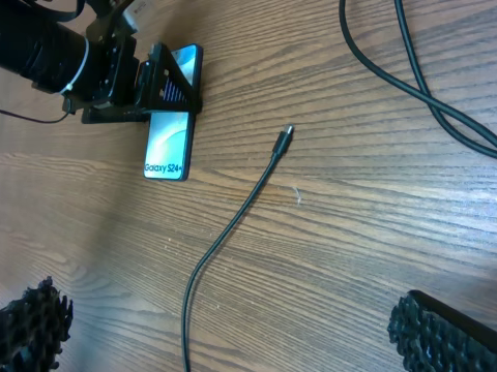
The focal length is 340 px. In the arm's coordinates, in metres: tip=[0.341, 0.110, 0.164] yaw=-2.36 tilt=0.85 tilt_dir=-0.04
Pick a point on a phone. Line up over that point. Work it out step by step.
Phone: at (171, 124)
Where the gripper would land: (392, 266)
Error right in the picture ≈ -0.229 m
Error up in the picture ≈ 0.147 m
Picture right, in the arm's axes = (cos(yaw), sin(yaw)) = (cos(-2.36), sin(-2.36)) = (-0.710, -0.704)
Picture up, in the arm's axes = (-sin(yaw), cos(yaw)) = (0.704, -0.710)
Move = error right * picture right + error up * picture up = -0.229 * (-0.710, -0.704) + 0.147 * (0.704, -0.710) = (0.266, 0.057) m
New position = tip + move = (0.341, 0.110) + (0.266, 0.057) = (0.607, 0.167) m
Distance to move = sqrt(0.266^2 + 0.057^2) = 0.272 m
Lined up before moving (within 0.02 m)? 0.272 >= 0.02, so no
